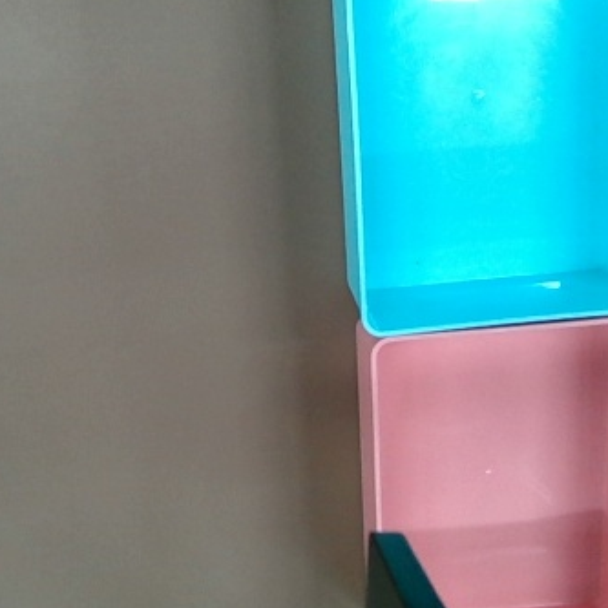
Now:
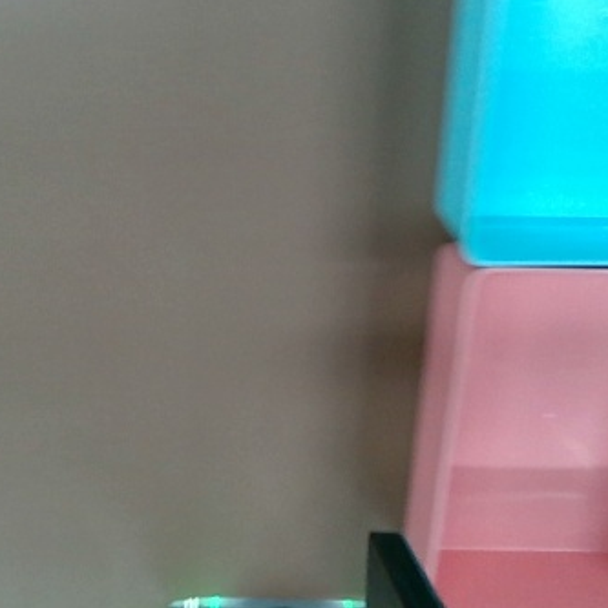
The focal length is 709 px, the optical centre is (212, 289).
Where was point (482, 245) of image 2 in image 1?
[378, 317]
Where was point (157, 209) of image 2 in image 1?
[88, 310]
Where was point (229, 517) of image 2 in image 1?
[191, 603]
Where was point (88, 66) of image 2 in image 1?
[11, 187]
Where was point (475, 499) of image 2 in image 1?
[430, 562]
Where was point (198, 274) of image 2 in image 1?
[132, 368]
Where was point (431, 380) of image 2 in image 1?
[365, 448]
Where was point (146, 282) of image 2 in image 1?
[85, 379]
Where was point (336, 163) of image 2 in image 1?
[249, 252]
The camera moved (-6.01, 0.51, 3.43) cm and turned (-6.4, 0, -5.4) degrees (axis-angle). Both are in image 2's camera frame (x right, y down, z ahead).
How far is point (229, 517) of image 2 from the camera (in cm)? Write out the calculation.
Match in image 1: (191, 603)
Lens distortion: small
With the camera's turn undone = (191, 603) rotated by (6.4, 0, 5.4) degrees = (167, 509)
Disparity in x = 167 - 229 = -62 px
Pixels from centre = 167 - 212 = -45 px
Depth = (focal length * move right - pixels from centre * move ahead) / disparity = (709 * (-6.01) - (-45) * 3.43) / (-62) = (-4261.09 - (-154.35)) / (-62) = -4106.74 / (-62) = 66.2 cm
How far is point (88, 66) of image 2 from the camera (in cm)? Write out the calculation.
Match in image 1: (11, 187)
Lens distortion: small
With the camera's turn undone = (11, 187) rotated by (6.4, 0, 5.4) degrees = (21, 85)
Disparity in x = 21 - 88 = -67 px
Pixels from centre = 21 - 212 = -191 px
Depth = (focal length * move right - pixels from centre * move ahead) / disparity = (709 * (-6.01) - (-191) * 3.43) / (-67) = (-4261.09 - (-655.13)) / (-67) = -3605.96 / (-67) = 53.8 cm
